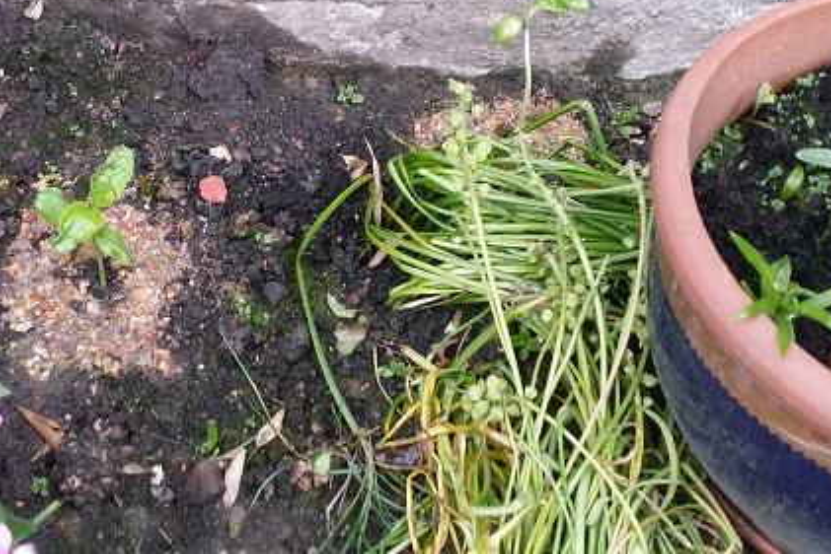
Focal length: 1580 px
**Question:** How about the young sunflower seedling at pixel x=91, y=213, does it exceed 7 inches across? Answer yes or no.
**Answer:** No.

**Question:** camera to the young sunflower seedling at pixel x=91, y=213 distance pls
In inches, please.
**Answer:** 40.9 inches.

